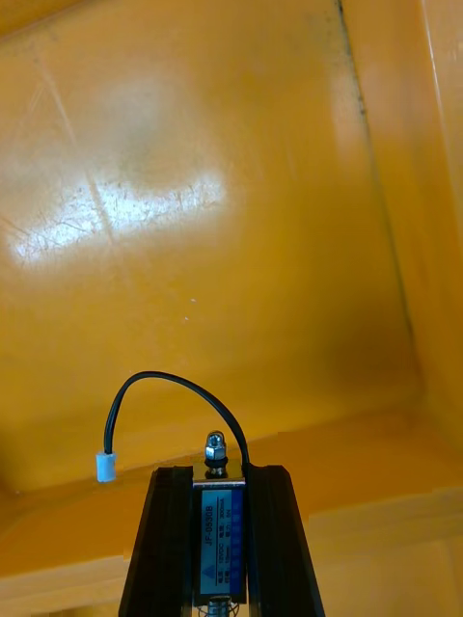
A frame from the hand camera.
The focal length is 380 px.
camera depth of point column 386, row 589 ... 279 mm
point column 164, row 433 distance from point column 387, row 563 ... 190 mm
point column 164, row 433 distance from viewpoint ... 256 mm
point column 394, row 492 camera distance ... 185 mm
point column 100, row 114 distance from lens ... 206 mm
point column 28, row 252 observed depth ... 229 mm
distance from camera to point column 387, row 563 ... 273 mm
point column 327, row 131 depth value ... 201 mm
